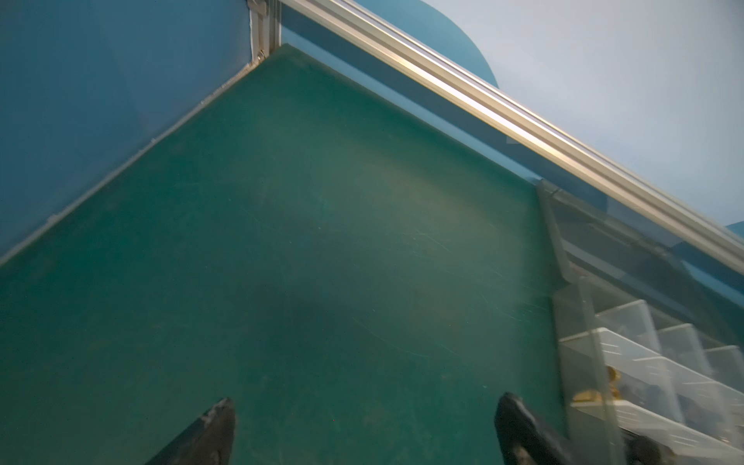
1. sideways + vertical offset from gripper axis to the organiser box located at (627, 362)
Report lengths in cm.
right: 26.4 / down: 13.3
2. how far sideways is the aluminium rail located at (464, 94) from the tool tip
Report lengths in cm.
right: 12.8
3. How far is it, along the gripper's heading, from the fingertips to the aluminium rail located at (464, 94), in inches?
13.0
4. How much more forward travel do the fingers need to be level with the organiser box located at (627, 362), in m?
0.121
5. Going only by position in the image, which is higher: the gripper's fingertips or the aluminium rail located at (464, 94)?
the aluminium rail located at (464, 94)
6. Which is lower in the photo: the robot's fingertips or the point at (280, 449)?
the point at (280, 449)
